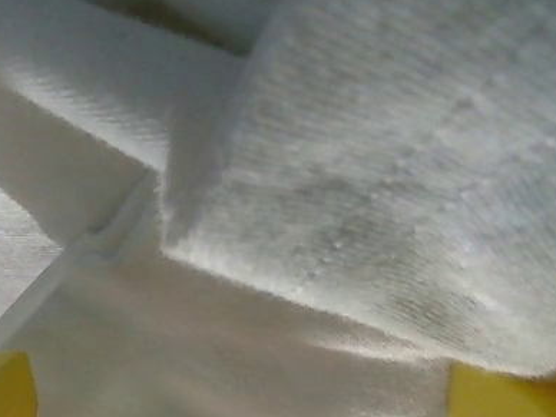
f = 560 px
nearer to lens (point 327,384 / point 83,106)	point 83,106
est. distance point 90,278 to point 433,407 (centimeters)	7
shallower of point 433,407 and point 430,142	point 430,142
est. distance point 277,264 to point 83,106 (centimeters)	4
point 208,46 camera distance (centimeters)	8
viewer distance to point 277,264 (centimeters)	8
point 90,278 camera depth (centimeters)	10
